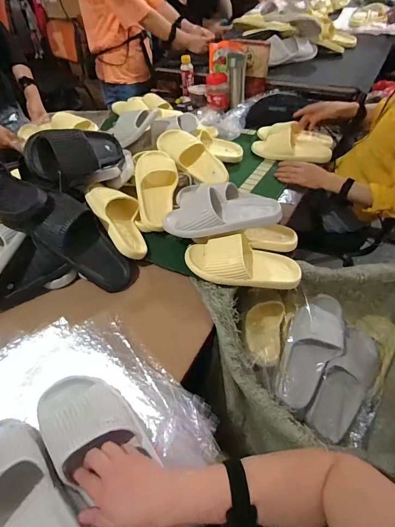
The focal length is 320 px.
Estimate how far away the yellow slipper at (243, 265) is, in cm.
72.0
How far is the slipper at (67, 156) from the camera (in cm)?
81.1
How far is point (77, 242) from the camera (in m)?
0.678
